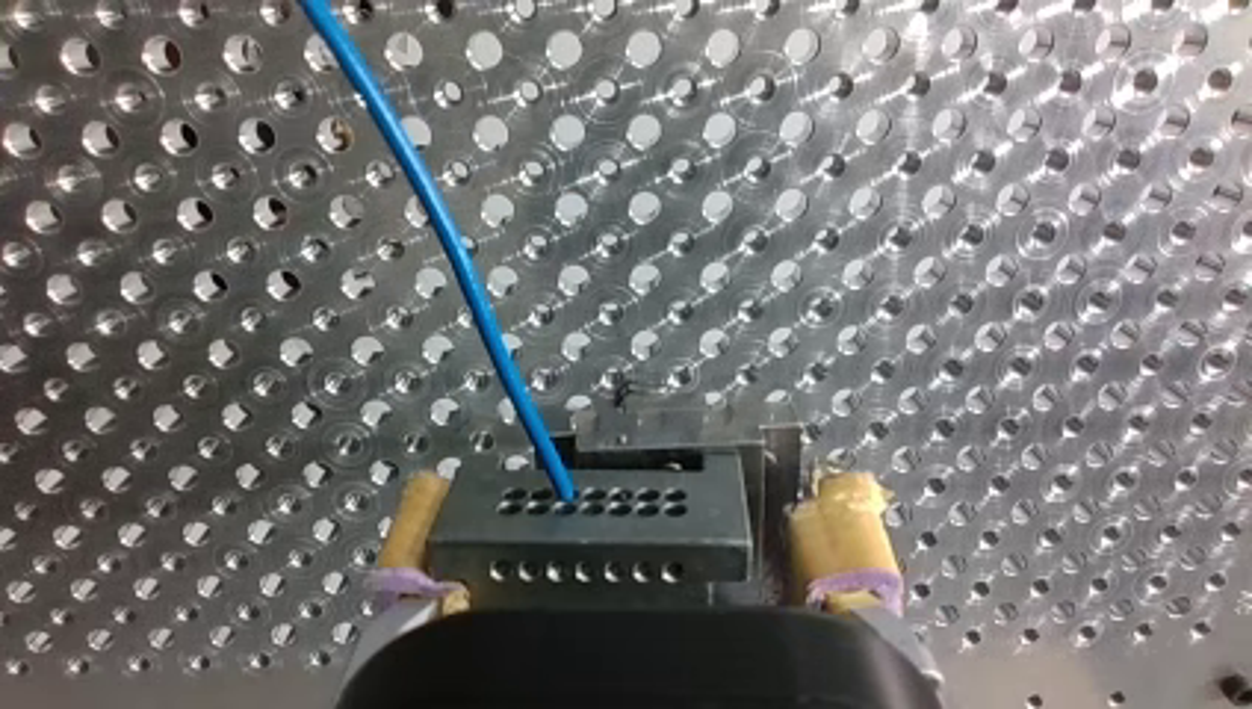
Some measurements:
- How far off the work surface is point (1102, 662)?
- Approximately 0.000m
